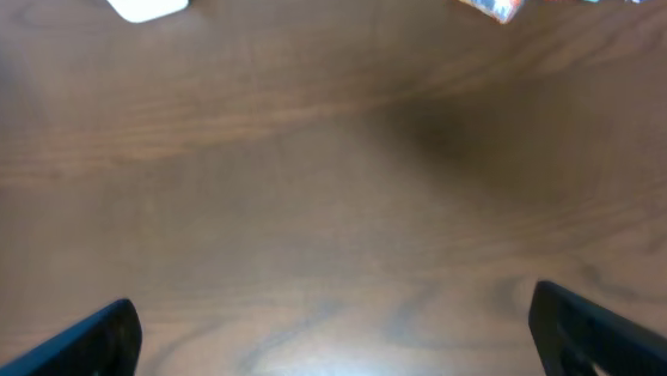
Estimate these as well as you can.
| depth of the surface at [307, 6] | 44.1 cm |
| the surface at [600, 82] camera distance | 36.6 cm |
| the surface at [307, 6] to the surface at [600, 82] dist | 31.0 cm |
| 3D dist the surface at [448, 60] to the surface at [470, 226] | 17.1 cm |
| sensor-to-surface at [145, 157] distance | 42.7 cm |
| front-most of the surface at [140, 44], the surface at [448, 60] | the surface at [448, 60] |
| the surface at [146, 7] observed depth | 45.7 cm |
